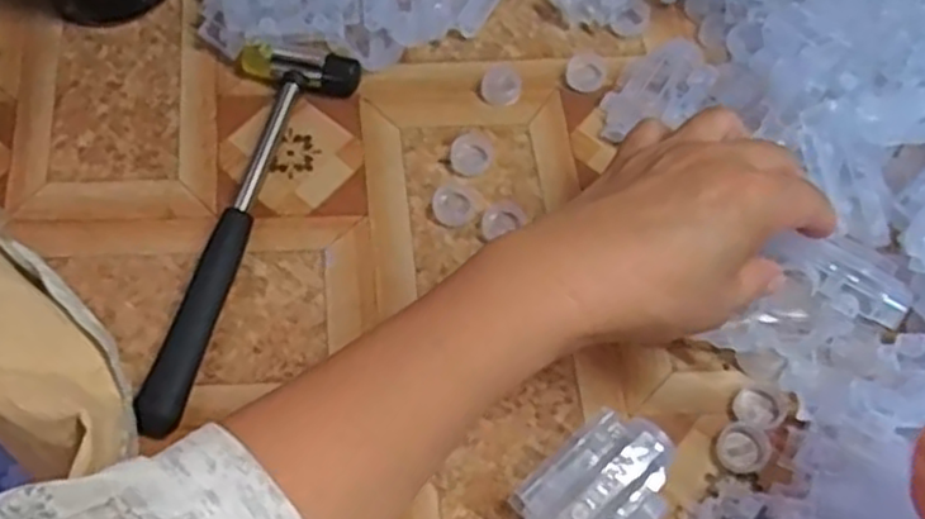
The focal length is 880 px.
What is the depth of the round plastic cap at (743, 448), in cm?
36.5
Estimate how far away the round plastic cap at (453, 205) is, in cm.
42.8
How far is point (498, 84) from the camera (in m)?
0.451
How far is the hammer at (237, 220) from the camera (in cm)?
41.8
